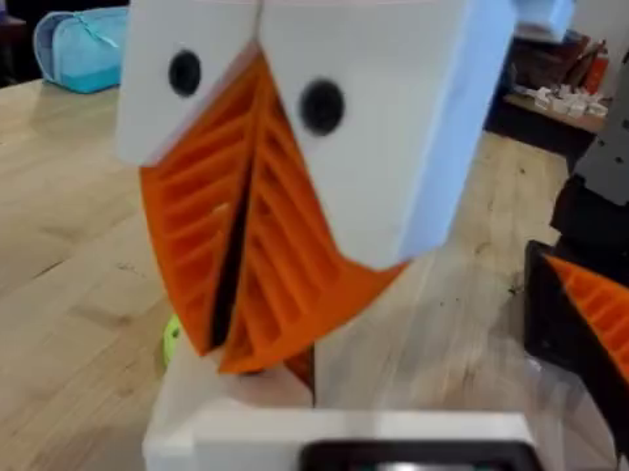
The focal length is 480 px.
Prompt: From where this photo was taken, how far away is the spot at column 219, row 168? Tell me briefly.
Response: Estimated at 5.6 inches.

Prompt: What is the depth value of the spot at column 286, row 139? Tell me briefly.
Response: Depth: 4.8 inches.

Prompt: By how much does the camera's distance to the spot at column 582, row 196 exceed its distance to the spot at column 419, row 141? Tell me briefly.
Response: About 13.5 inches further away.

